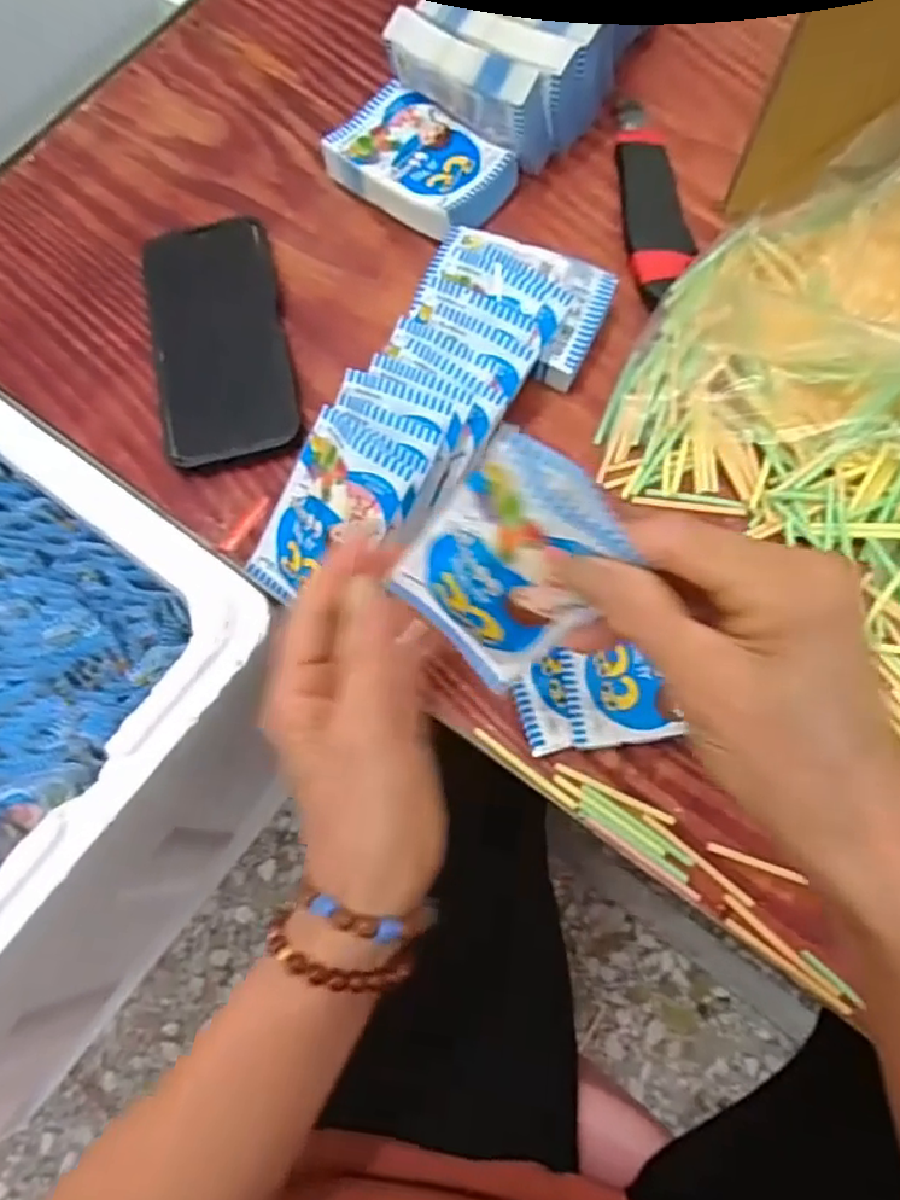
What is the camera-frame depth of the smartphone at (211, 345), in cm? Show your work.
Edge pixels: (200, 227), (238, 464)
True size parallel to the image plane: about 14.4 cm
Size in the image = sqrt((238 - 200)^2 + (464 - 227)^2) = 240 px
Focal length: about 770 px
Depth = focal length * true size / size in the image = 770 * 14.4 / 240 = 46.2 cm
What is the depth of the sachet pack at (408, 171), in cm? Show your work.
Edge pixels: (347, 120), (494, 215)
True size parallel to the image plane: about 11.2 cm
Size in the image = sqrt((494 - 347)^2 + (215 - 120)^2) = 175 px
Depth = focal length * true size / size in the image = 770 * 11.2 / 175 = 49.3 cm
